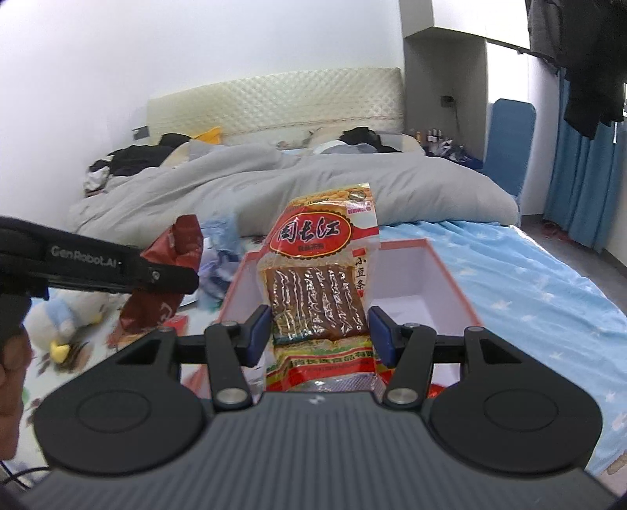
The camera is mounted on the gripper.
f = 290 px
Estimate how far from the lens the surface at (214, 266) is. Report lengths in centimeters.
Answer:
approx. 57.6 centimeters
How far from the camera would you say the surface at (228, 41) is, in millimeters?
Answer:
approx. 1609 millimeters
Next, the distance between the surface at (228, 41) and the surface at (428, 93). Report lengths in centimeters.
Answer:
approx. 146.4 centimeters
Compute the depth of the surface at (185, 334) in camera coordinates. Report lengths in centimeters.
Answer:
approx. 46.5 centimeters
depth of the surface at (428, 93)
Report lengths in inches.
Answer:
approx. 69.2 inches
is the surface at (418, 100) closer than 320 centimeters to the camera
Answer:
yep
